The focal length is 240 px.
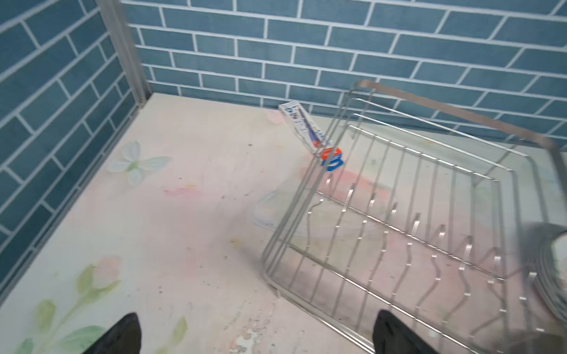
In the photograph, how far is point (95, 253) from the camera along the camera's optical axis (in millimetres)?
324

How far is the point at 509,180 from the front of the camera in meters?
0.526

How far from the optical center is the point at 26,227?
33.7 centimetres

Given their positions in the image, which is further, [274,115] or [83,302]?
[274,115]

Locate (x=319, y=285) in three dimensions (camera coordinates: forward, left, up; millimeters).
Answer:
(344, -49, -146)

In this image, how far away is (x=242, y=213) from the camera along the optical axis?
0.397m

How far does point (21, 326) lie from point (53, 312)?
37 mm

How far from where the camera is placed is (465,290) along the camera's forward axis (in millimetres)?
373

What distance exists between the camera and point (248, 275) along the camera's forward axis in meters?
0.338

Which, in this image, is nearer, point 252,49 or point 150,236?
point 150,236

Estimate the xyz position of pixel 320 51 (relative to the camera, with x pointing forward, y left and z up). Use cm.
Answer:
(50.9, -7.1, 23.8)

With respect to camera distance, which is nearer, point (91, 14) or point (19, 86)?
point (19, 86)

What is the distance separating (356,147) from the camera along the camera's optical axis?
0.529 metres

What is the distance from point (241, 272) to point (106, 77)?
0.480 metres

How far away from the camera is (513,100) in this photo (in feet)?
1.833

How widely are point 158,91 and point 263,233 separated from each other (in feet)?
1.582

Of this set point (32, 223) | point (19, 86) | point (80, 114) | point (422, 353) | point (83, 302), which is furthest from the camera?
point (80, 114)

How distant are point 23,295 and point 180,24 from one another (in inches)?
20.13

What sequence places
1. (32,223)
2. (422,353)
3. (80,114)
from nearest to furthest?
(422,353) < (32,223) < (80,114)

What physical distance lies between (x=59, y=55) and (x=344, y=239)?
55.5 centimetres

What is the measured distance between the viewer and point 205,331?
0.948 ft

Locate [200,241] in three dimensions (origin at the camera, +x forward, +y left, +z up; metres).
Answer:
(0.358, 0.133, -0.095)

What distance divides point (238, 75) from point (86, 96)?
31.5 centimetres
